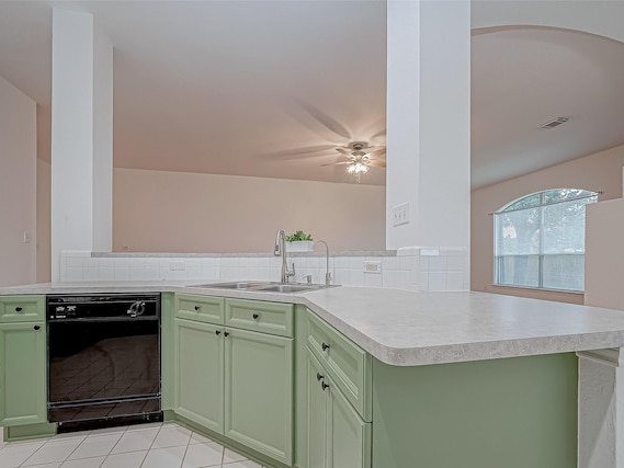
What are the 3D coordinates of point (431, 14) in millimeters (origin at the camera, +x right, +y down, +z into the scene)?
(581, -1066, 1733)

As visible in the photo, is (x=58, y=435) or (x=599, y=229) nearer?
(x=58, y=435)

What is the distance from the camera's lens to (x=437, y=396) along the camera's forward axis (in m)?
0.87

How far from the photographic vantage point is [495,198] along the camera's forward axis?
7217 mm

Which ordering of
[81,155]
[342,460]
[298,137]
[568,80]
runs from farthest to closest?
1. [298,137]
2. [568,80]
3. [81,155]
4. [342,460]

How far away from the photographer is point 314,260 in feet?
7.58

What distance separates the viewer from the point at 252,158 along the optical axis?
18.6 ft

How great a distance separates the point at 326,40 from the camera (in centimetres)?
272

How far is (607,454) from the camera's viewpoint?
0.90 m

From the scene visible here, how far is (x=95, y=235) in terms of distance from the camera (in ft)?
8.35

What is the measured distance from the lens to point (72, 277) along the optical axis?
2467 mm

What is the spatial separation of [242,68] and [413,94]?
77.0 inches

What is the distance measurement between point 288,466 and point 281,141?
13.4 feet

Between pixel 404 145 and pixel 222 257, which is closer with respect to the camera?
pixel 404 145

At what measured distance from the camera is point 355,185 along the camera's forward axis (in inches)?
302

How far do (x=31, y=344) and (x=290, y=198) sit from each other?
539 centimetres

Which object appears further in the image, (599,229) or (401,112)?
(599,229)

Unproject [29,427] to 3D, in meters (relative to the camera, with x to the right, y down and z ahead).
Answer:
(-1.62, 1.11, 2.02)

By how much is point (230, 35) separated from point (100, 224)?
1.71m

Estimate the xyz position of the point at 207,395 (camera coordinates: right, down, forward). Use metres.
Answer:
(-0.58, 0.90, 1.99)

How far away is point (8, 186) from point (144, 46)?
6.38 ft

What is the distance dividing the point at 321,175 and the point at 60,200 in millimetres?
4835

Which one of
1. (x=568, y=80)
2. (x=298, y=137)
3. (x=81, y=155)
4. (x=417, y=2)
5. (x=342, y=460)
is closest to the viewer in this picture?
(x=342, y=460)
